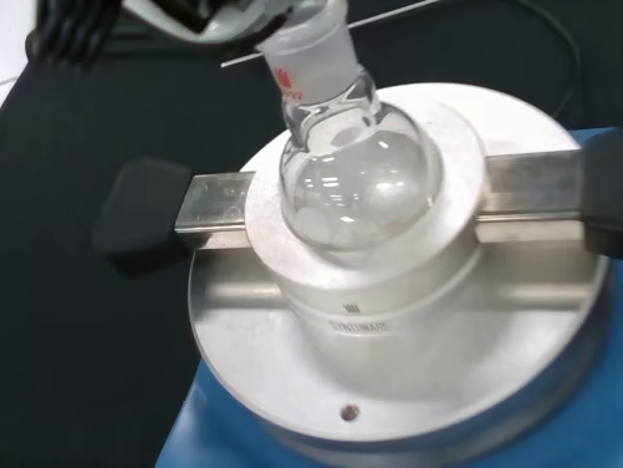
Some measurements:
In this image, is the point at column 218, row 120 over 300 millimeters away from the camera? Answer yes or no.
Yes

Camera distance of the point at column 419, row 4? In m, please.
0.464 meters

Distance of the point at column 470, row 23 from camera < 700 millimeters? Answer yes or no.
Yes

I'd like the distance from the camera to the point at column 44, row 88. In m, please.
0.534 meters

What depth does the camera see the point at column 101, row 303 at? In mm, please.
404 millimeters

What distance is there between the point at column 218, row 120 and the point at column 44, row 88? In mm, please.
149 millimeters

